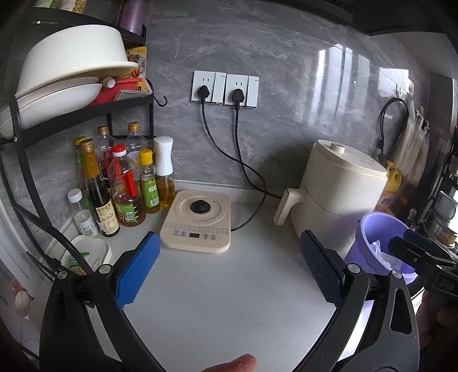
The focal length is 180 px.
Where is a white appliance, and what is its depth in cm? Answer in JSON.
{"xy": [197, 220], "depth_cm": 44.5}
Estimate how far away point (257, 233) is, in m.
0.462
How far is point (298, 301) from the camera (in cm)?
28.5
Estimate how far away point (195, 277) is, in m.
0.325
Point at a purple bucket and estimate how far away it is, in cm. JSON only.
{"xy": [368, 230], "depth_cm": 30.8}
